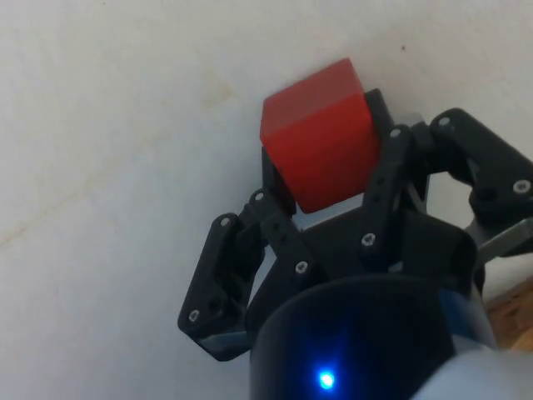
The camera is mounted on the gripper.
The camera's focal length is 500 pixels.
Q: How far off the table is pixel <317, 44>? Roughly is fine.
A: About 0.00m
